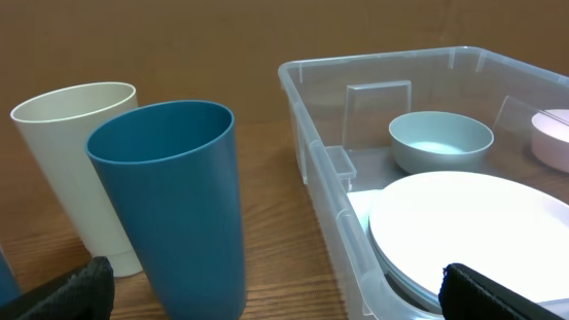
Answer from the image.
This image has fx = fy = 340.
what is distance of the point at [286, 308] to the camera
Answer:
roughly 281 mm
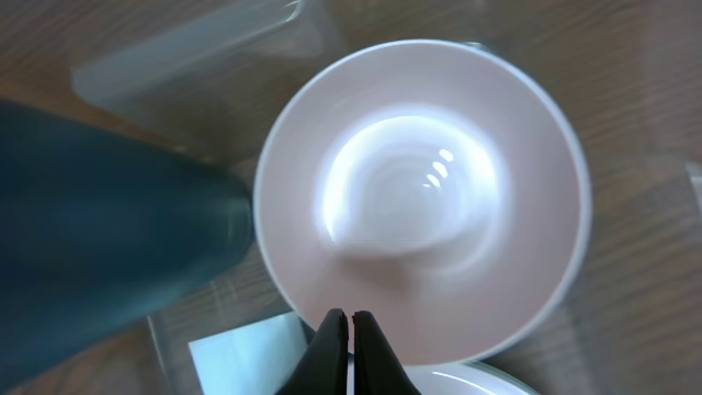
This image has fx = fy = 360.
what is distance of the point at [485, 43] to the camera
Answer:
roughly 195 mm
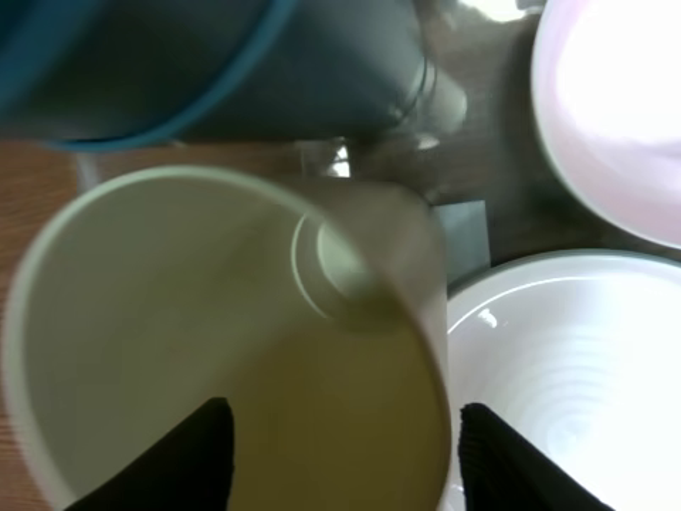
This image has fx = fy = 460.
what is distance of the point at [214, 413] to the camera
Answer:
roughly 85 mm
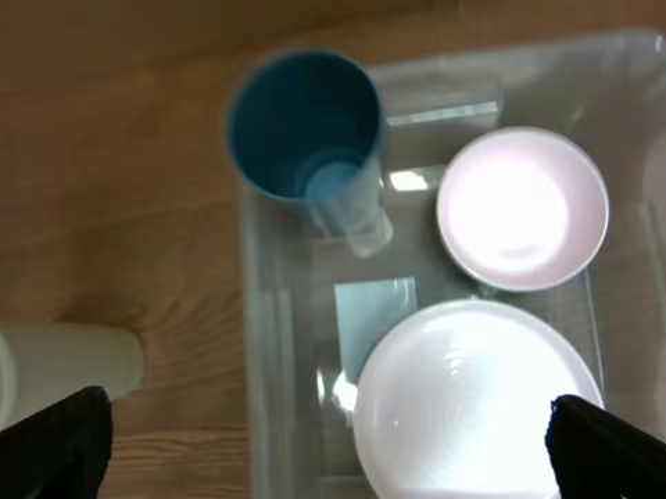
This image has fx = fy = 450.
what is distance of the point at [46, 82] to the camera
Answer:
roughly 491 mm
